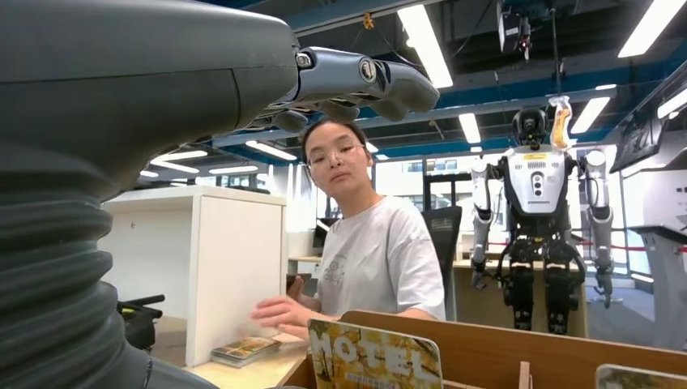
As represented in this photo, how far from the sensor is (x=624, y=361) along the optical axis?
131 mm

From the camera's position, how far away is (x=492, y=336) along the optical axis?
0.504 ft

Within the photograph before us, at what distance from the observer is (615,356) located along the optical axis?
13.2 cm

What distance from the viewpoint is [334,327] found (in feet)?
0.43

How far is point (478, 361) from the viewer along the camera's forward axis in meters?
0.15
